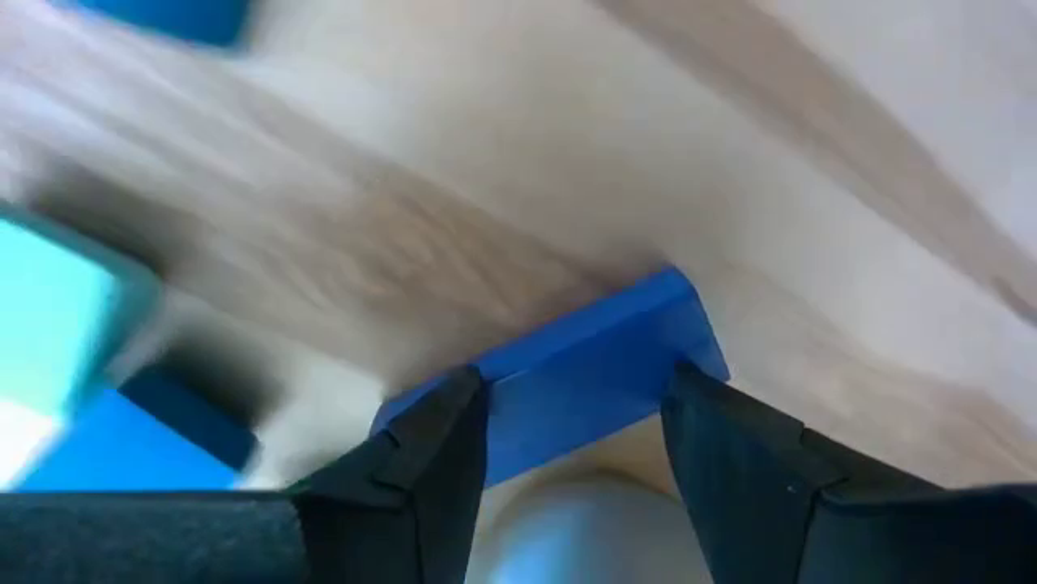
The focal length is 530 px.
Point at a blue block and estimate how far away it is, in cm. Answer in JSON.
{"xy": [577, 378], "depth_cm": 10.5}
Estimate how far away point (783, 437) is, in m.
0.070
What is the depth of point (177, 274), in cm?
10.4
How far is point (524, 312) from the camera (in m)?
0.114
